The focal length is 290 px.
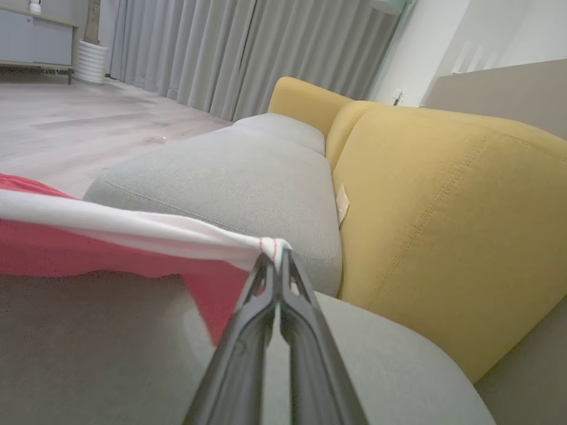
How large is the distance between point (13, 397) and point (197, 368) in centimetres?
11.9

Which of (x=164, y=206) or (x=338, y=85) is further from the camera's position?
(x=338, y=85)

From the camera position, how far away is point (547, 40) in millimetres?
1218

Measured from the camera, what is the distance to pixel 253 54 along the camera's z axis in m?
3.482

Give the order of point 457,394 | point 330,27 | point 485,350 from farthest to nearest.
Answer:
1. point 330,27
2. point 485,350
3. point 457,394

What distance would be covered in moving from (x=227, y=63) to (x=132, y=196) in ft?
11.303

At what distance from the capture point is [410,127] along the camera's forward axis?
0.682 metres

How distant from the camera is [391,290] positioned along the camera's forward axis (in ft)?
1.657

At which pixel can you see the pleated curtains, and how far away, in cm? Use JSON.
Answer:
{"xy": [250, 53], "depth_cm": 348.2}

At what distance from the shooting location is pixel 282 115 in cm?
262.7

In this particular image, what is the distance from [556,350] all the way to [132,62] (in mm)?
4456

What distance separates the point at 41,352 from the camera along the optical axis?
0.630 ft

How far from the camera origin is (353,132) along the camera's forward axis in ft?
4.784

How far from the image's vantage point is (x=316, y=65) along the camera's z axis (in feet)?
11.363

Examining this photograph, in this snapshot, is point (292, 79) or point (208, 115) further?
point (208, 115)

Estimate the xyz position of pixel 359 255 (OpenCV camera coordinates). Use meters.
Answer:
(0.157, 0.090, 0.596)

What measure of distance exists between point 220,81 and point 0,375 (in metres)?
3.870

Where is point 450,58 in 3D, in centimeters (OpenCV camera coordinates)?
(84.5, -78.2, 153.4)
